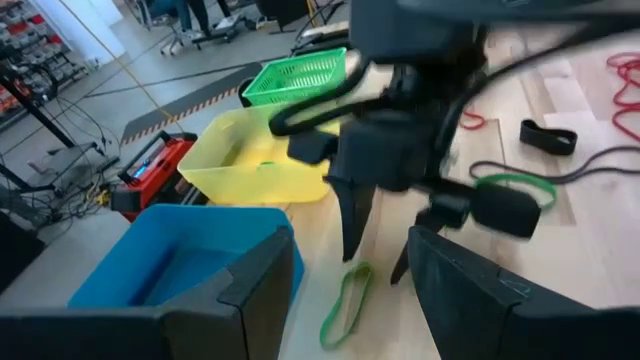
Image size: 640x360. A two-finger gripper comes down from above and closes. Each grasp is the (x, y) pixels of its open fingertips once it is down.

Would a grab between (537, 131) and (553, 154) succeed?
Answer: No

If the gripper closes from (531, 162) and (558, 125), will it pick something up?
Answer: Yes

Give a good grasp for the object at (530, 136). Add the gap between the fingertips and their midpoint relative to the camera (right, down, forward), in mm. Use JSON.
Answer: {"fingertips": [[508, 127], [589, 159]], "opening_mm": 83, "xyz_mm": [223, -41, 322]}

